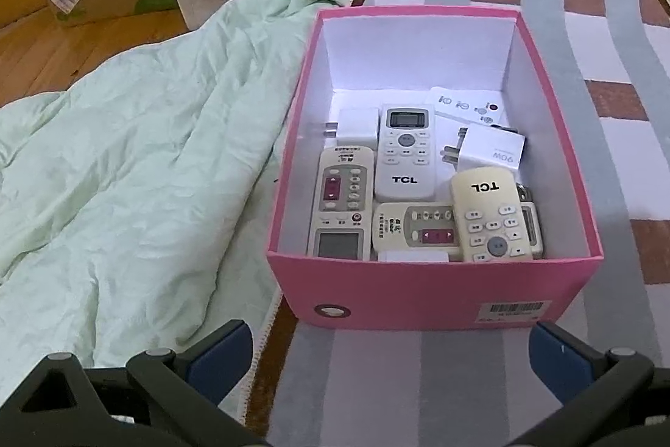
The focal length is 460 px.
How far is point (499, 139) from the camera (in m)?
0.41
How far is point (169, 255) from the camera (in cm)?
38.0
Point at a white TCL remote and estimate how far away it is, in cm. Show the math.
Pixel: (405, 160)
Endpoints: (377, 152), (432, 154)
Size in pixels = sqrt((432 - 377)**2 + (154 - 152)**2) = 55 px
Physical size ~ 5.0 cm
Depth = focal length * physical size / size in pixels = 460 * 5.0 / 55 = 41.8 cm
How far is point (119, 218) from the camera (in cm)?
42.9
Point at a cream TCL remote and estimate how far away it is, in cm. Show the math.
Pixel: (490, 218)
Endpoints: (456, 221), (522, 211)
Size in pixels = sqrt((522 - 456)**2 + (221 - 211)**2) = 67 px
Physical size ~ 5.3 cm
Depth = focal length * physical size / size in pixels = 460 * 5.3 / 67 = 36.4 cm
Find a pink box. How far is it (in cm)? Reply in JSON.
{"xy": [365, 55], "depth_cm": 46.0}
